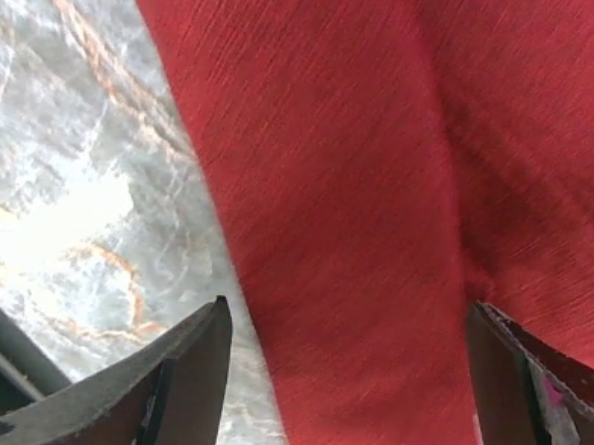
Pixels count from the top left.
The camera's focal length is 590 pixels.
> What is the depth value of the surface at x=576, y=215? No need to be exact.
16 cm
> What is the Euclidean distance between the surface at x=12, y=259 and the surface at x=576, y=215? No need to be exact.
15 cm
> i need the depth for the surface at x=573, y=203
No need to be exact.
16 cm
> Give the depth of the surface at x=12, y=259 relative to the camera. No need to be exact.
16 cm
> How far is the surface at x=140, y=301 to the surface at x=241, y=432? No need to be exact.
6 cm
